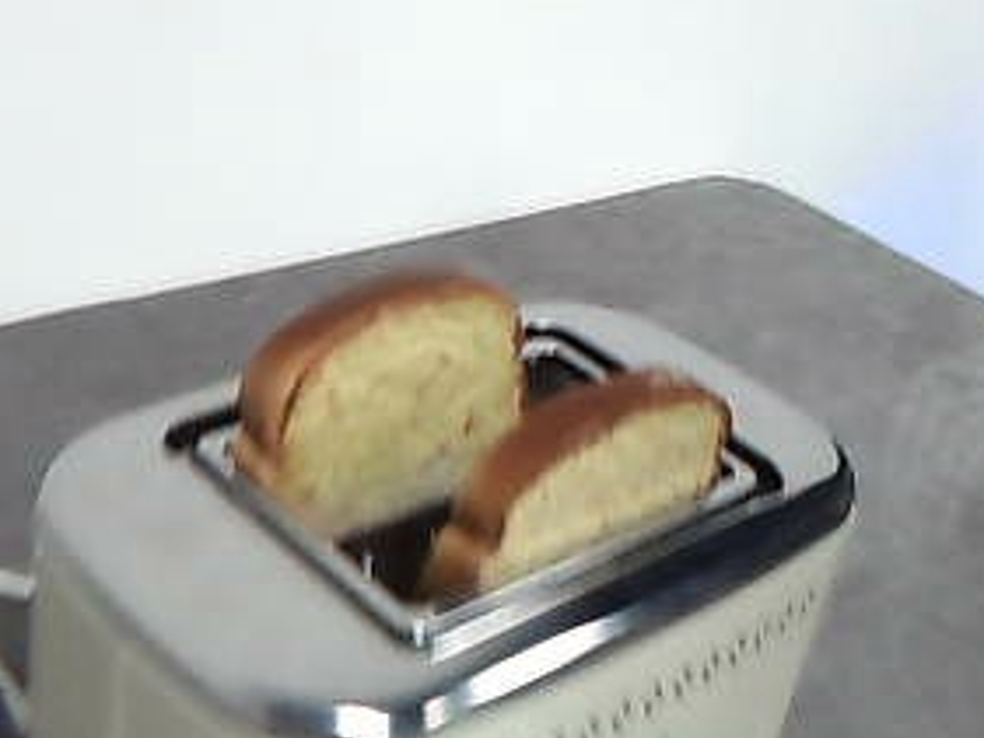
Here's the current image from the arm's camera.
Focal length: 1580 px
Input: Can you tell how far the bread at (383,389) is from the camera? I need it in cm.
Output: roughly 47.6 cm
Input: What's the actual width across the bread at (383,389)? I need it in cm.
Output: roughly 6.6 cm
